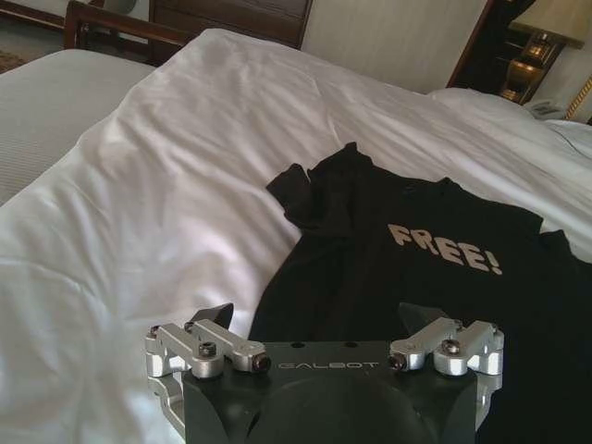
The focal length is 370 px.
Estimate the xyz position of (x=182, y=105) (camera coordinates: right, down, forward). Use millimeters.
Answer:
(-214, -227, 682)

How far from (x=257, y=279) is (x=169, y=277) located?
0.09 m

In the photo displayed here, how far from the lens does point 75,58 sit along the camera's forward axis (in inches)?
50.21

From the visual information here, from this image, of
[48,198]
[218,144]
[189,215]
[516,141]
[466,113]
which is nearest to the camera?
[48,198]

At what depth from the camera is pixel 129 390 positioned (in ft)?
0.85

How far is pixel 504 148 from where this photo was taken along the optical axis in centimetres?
112.7

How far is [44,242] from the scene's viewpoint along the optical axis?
300 millimetres

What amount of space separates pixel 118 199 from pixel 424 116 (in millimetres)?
1056

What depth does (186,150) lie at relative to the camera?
522mm

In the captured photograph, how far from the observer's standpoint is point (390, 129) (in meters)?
0.94

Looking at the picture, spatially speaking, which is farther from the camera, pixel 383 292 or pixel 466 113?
pixel 466 113

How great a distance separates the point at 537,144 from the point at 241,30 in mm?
2368

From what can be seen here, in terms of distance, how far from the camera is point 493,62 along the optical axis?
326.7cm

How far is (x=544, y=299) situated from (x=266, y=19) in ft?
9.44

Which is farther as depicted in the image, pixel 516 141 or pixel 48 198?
pixel 516 141

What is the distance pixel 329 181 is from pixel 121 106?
393 millimetres

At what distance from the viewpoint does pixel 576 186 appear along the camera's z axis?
37.65 inches

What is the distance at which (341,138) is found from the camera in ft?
2.51

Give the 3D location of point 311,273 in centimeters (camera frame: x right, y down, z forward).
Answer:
(1.4, 4.5, 35.8)

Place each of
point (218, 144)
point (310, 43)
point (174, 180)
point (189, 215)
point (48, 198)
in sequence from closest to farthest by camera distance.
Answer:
point (48, 198) → point (189, 215) → point (174, 180) → point (218, 144) → point (310, 43)

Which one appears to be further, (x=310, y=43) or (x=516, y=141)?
(x=310, y=43)

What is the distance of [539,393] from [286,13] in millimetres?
2996

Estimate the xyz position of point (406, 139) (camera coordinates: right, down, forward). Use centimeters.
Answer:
(27.5, -22.0, 91.3)
